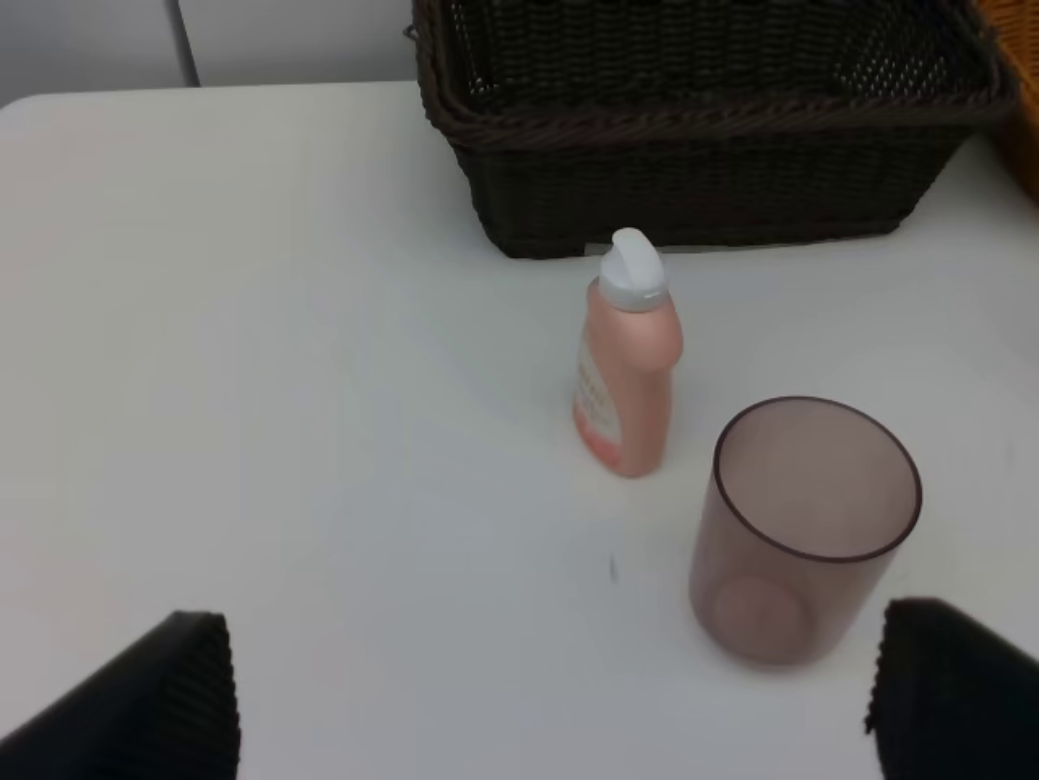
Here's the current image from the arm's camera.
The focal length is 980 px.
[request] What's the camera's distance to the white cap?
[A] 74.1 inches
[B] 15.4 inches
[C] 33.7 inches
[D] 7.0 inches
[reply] [B] 15.4 inches
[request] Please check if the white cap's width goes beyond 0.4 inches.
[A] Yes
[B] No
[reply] [A] Yes
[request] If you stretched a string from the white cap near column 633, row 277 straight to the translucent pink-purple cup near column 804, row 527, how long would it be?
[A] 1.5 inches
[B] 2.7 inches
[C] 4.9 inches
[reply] [C] 4.9 inches
